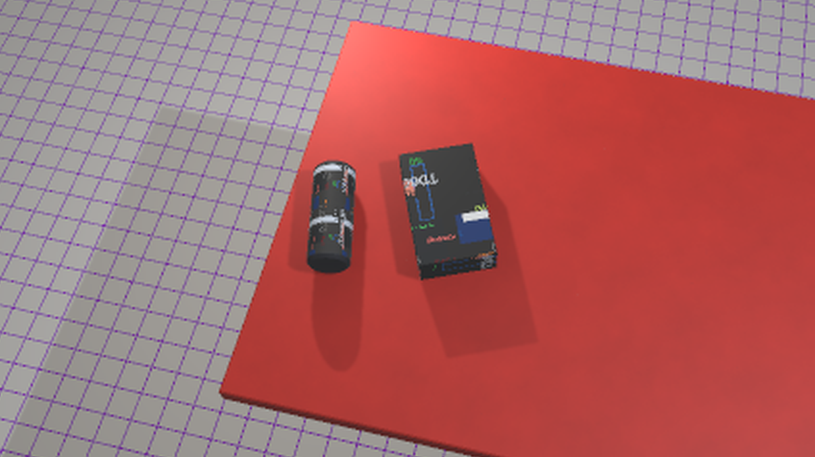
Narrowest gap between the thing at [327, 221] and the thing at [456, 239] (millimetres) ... 56
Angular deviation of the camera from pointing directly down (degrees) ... 28
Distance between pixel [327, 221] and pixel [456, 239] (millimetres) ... 155
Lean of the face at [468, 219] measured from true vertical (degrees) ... 90
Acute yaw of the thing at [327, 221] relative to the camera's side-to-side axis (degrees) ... 89
